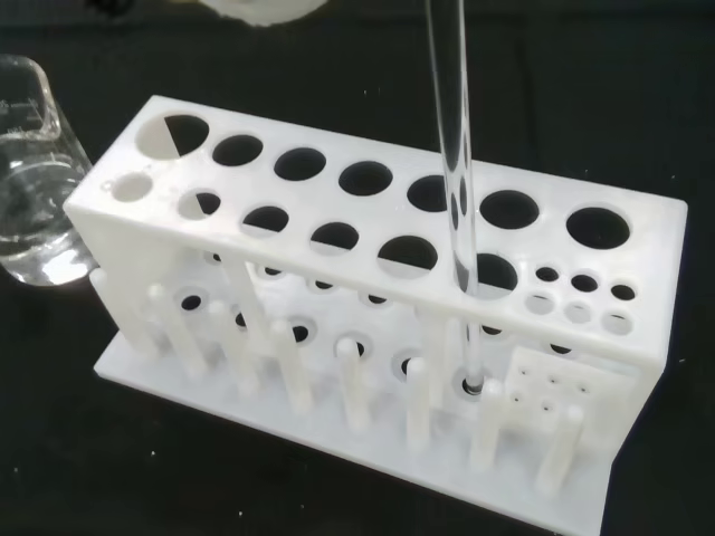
deeper object, the white test tube rack at (335,279) vs the spot at (89,61): The spot at (89,61)
depth of the spot at (694,370): 30.3 centimeters
closer one (the spot at (489,248), the spot at (608,112)): The spot at (489,248)
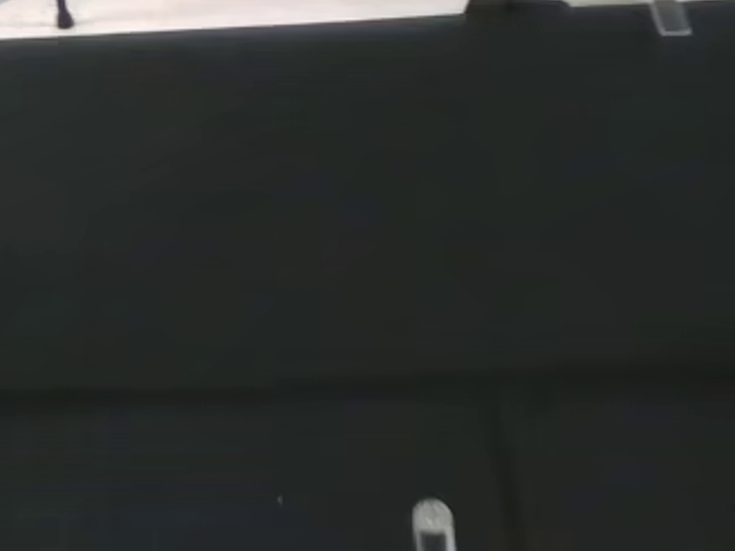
deeper object, the spot at (144,478) vs the spot at (99,104): The spot at (99,104)
depth of the spot at (214,169): 79.3 centimeters
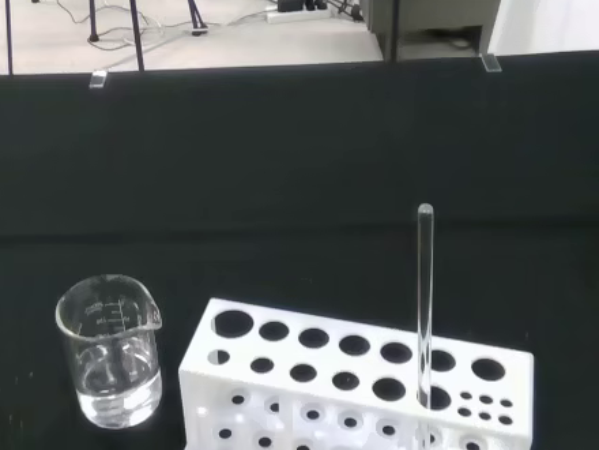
deeper object, the rod at (421,333) vs the spot at (455,150): The spot at (455,150)
depth of the spot at (535,17): 175.1 centimeters
